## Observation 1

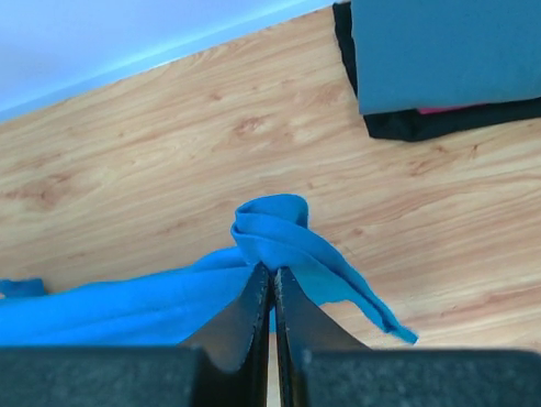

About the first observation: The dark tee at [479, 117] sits 19 inches from the camera.
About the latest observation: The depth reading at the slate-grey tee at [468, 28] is 18 inches.
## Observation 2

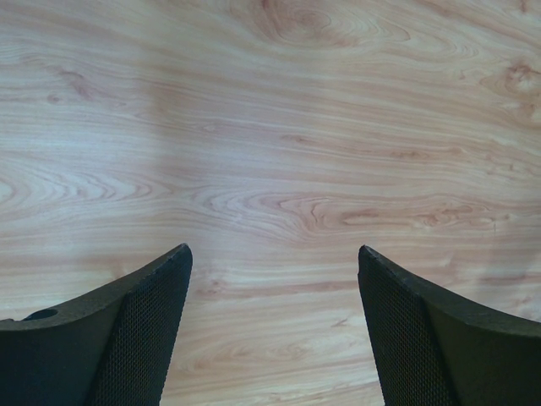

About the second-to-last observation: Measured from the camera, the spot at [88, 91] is 26 inches away.
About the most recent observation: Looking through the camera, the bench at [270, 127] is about 12 inches away.
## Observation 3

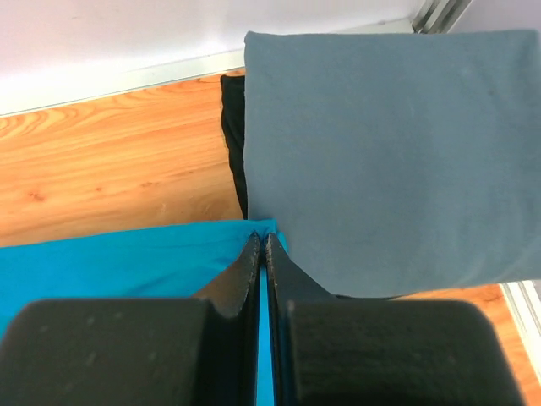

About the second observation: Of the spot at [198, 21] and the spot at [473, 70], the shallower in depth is the spot at [198, 21].
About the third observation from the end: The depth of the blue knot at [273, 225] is 5 inches.
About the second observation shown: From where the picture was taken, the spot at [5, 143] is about 9 inches away.
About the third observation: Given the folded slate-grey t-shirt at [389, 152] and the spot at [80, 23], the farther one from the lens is the spot at [80, 23].
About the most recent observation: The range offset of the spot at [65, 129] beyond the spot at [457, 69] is 3 inches.
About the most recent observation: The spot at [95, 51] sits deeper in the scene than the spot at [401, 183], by 3 inches.
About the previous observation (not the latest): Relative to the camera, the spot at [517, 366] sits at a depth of 2 inches.
